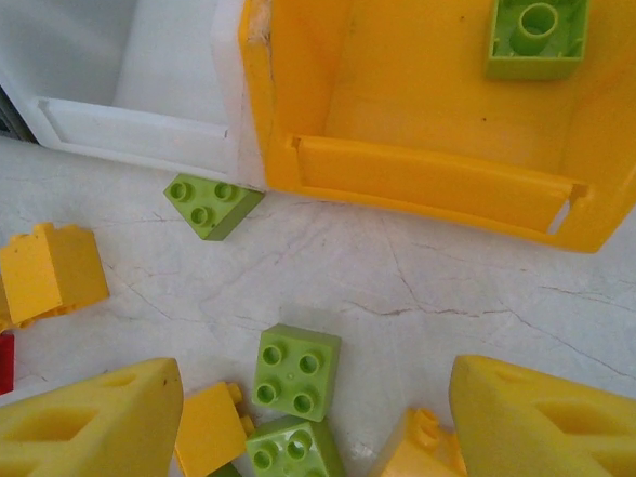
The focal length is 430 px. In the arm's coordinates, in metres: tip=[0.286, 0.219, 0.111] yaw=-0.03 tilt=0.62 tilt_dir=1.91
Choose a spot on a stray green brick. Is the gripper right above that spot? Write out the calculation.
Stray green brick: at (292, 447)
Spot straight below the gripper: (370, 321)
Error right in the picture ≈ -0.033 m
Error up in the picture ≈ -0.050 m
Picture right, in the arm's axes = (cos(yaw), sin(yaw)) = (cos(-0.03), sin(-0.03)) = (1.000, -0.030)
Picture up, in the arm's axes = (-sin(yaw), cos(yaw)) = (0.030, 1.000)
Move = error right × picture right + error up × picture up = -0.033 × (1.000, -0.030) + (-0.050) × (0.030, 1.000) = (-0.035, -0.049) m
New position = tip + move = (0.286, 0.219) + (-0.035, -0.049) = (0.251, 0.170) m
Distance to move = √((-0.035)² + (-0.049)²) = 0.060 m
Lined up (within 0.02 m)? 0.060 ≥ 0.02, so no
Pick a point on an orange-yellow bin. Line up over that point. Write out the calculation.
Orange-yellow bin: at (379, 109)
Spot straight below the gripper: (370, 321)
Error right in the picture ≈ 0.007 m
Error up in the picture ≈ 0.093 m
Picture right, in the arm's axes = (cos(yaw), sin(yaw)) = (cos(-0.03), sin(-0.03)) = (1.000, -0.030)
Picture up, in the arm's axes = (-sin(yaw), cos(yaw)) = (0.030, 1.000)
Move = error right × picture right + error up × picture up = 0.007 × (1.000, -0.030) + 0.093 × (0.030, 1.000) = (0.010, 0.093) m
New position = tip + move = (0.286, 0.219) + (0.010, 0.093) = (0.296, 0.312) m
Distance to move = √(0.010² + 0.093²) = 0.094 m
Lined up to begin with (within 0.02 m)? 0.094 ≥ 0.02, so no
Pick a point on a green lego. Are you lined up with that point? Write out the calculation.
Green lego: at (212, 206)
Spot straight below the gripper: (370, 321)
Error right in the picture ≈ -0.068 m
Error up in the picture ≈ 0.052 m
Picture right, in the arm's axes = (cos(yaw), sin(yaw)) = (cos(-0.03), sin(-0.03)) = (1.000, -0.030)
Picture up, in the arm's axes = (-sin(yaw), cos(yaw)) = (0.030, 1.000)
Move = error right × picture right + error up × picture up = -0.068 × (1.000, -0.030) + 0.052 × (0.030, 1.000) = (-0.066, 0.054) m
New position = tip + move = (0.286, 0.219) + (-0.066, 0.054) = (0.220, 0.273) m
Distance to move = √((-0.066)² + 0.054²) = 0.085 m
Lined up (within 0.02 m)? 0.085 ≥ 0.02, so no
